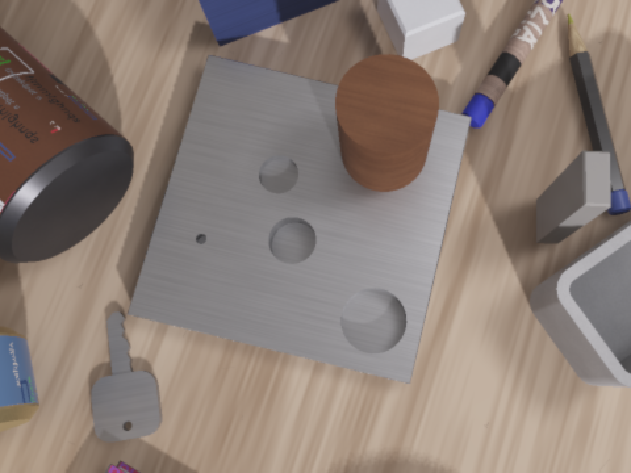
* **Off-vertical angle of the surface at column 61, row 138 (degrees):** 59
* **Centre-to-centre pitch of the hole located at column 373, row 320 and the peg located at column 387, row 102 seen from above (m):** 0.074
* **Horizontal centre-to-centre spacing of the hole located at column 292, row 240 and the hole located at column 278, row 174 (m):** 0.030
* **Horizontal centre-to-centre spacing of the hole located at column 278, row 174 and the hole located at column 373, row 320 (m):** 0.075
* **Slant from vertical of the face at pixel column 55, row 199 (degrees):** 0
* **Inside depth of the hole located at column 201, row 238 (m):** 0.005
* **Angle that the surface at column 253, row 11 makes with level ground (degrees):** 90
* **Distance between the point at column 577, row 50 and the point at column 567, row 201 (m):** 0.095
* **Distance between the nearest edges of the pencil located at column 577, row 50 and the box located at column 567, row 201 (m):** 0.020
